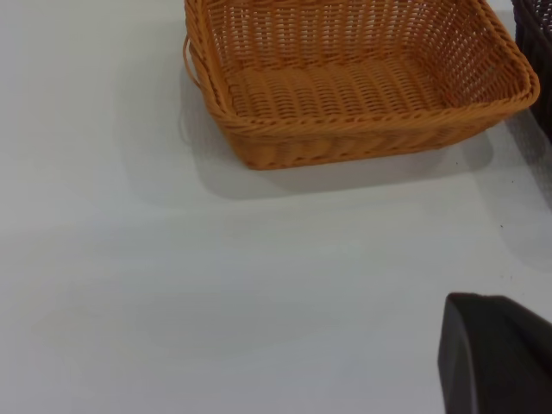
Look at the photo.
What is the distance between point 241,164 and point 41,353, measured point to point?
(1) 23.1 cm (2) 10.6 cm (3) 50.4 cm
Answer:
(1) 23.1 cm
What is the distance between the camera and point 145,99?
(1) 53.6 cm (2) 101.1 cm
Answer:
(1) 53.6 cm
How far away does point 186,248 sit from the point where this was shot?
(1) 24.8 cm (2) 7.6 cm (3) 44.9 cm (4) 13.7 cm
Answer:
(3) 44.9 cm
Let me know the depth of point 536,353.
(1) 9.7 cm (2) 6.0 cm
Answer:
(1) 9.7 cm
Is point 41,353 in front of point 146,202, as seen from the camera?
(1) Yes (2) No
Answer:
(1) Yes
